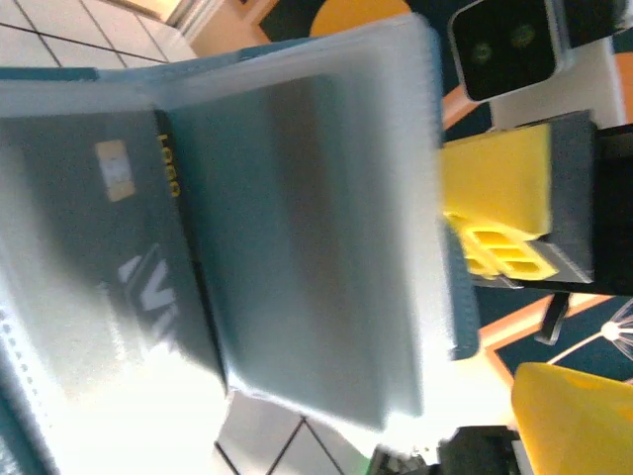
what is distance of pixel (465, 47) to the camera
6.9 inches
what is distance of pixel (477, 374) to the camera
26.9 inches
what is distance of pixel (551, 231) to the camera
4.4 inches
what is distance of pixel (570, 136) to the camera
4.6 inches
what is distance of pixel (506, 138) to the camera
4.4 inches
